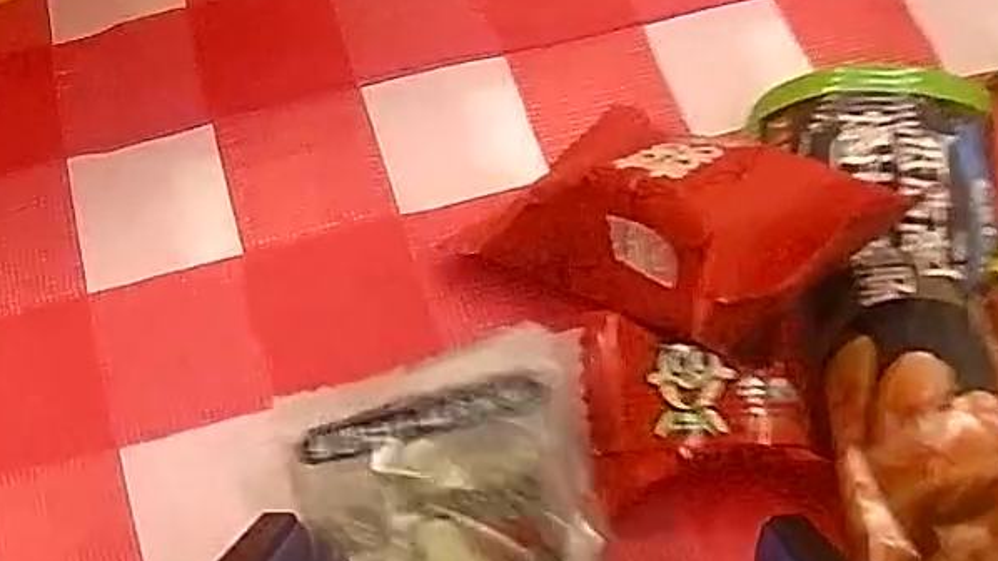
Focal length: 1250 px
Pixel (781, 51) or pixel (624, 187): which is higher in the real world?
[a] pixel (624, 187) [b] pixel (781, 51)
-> a
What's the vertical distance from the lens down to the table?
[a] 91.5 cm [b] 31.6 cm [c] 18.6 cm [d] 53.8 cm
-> c
